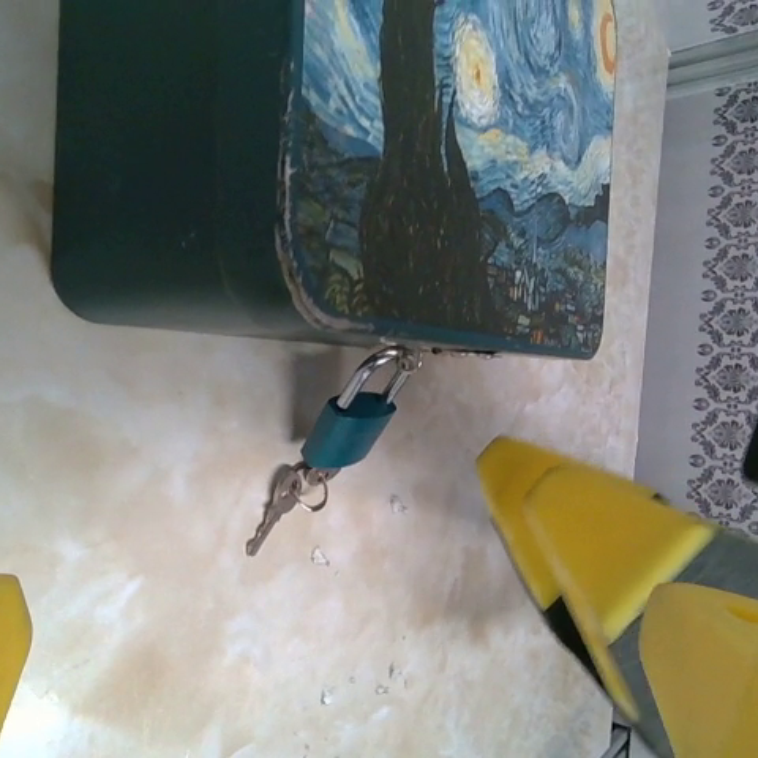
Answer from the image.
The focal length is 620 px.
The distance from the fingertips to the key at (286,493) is 11 centimetres.
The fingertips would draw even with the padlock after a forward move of 9 centimetres.
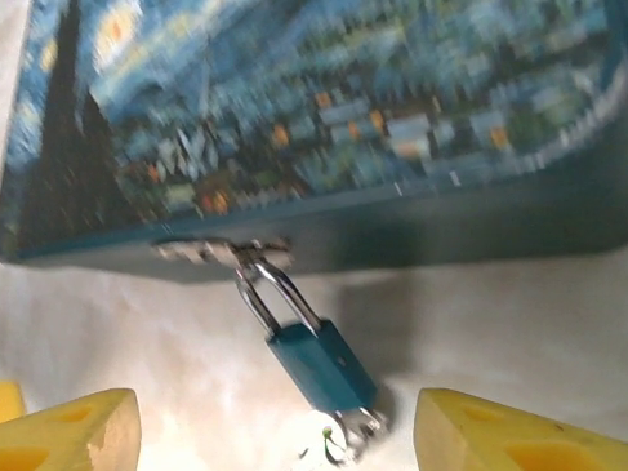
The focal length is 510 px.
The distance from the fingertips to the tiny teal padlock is 4 centimetres.
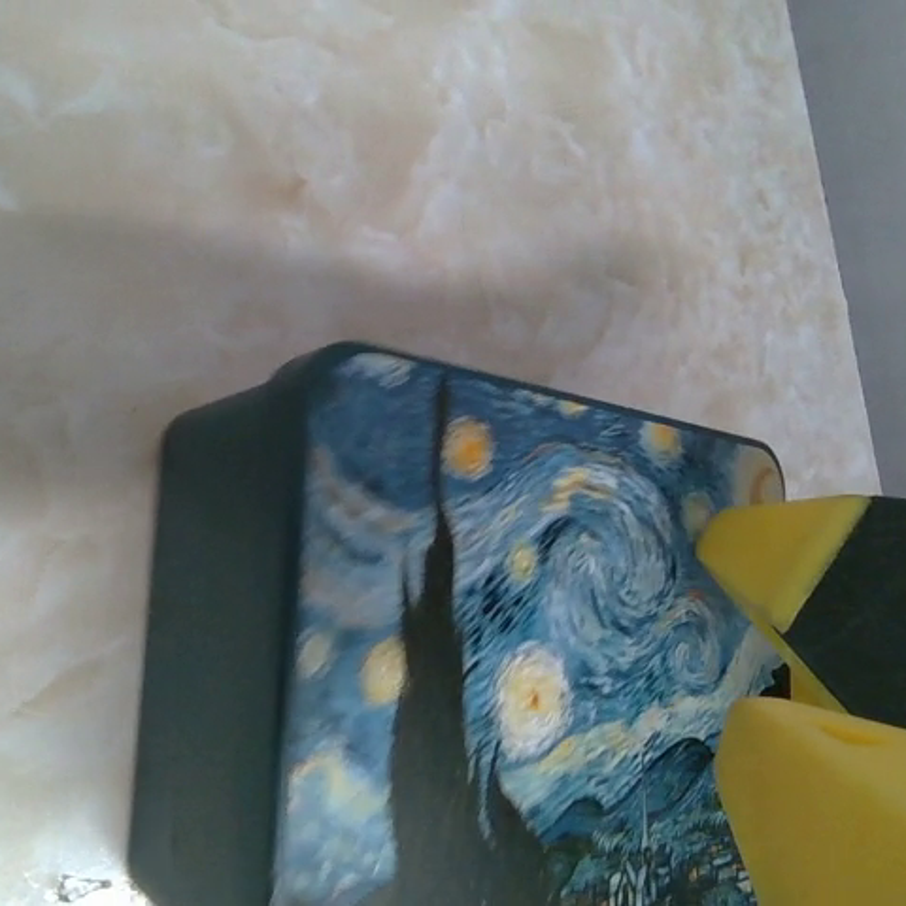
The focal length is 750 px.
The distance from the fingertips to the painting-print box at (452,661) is 5 centimetres.
